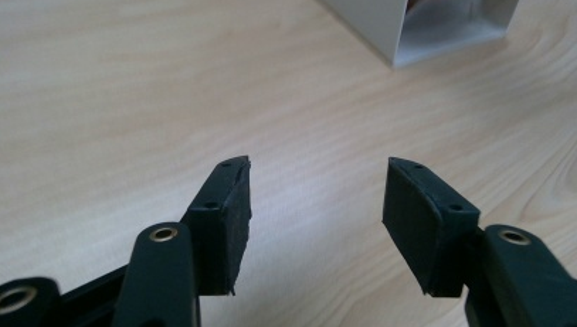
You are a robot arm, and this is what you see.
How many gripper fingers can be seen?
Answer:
There are two gripper fingers, one on each side.
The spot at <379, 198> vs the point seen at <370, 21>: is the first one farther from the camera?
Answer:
no
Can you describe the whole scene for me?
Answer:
The view looks down on a pale surface with a wood-grain pattern. Two black gripper fingers reach in from the lower corners with nothing held between them. Near the top right is part of a whitish-grey, box-like object with an open side, cut off by the photo's edge.
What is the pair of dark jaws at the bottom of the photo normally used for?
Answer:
They are normally used for gripping and holding things so they can be picked up or moved.
